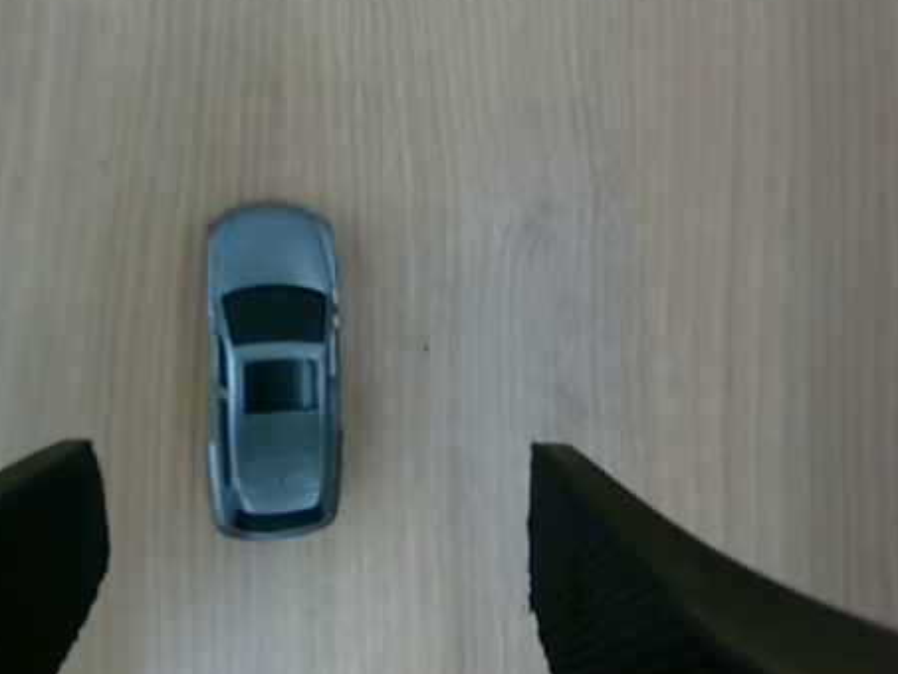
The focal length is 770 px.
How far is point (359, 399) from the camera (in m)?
0.170
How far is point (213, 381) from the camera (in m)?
0.148
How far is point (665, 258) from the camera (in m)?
0.185
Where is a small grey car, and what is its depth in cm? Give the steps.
Pixel: (272, 250)
Endpoints: (272, 205), (276, 536)
Apparent size = sqrt((276 - 272)**2 + (536 - 205)**2) = 331 px
Real size ~ 6.5 cm
Distance from the camera = focal length * real size / apparent size = 770 * 6.5 / 331 = 15.1 cm
